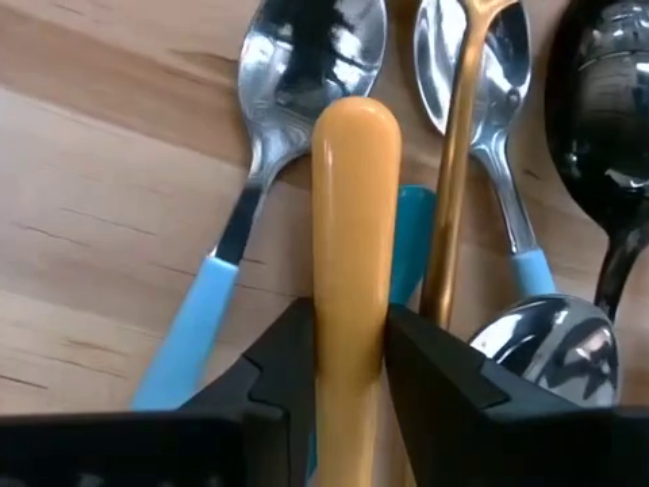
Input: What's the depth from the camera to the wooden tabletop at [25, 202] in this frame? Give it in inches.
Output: 3.7 in
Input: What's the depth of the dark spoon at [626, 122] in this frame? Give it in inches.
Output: 3.9 in
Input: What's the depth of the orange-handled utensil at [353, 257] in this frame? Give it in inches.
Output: 3.6 in
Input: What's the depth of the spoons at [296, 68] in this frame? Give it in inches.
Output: 3.7 in
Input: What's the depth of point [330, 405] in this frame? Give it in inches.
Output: 3.9 in
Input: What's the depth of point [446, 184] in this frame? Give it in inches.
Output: 3.9 in
